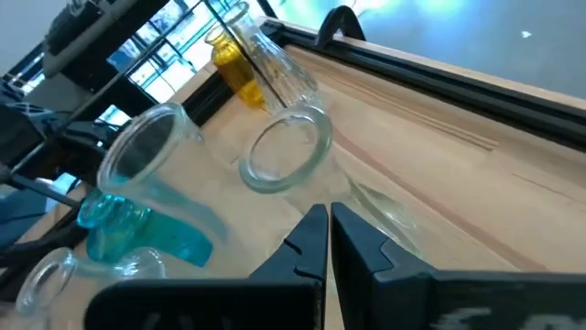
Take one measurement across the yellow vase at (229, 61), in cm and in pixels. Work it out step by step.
True size: about 12.0 cm
Edges: (209, 32), (261, 107)
Size in pixels = sqrt((261 - 209)^2 + (107 - 32)^2) = 91 px
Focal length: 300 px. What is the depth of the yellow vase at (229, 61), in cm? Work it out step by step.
Distance = focal length * true size / size in pixels = 300 * 12.0 / 91 = 39.6 cm
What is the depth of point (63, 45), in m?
0.69
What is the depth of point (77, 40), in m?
0.68
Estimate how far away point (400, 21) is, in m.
1.82
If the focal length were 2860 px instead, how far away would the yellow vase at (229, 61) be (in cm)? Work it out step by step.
Distance = focal length * true size / size in pixels = 2860 * 12.0 / 91 = 377.1 cm
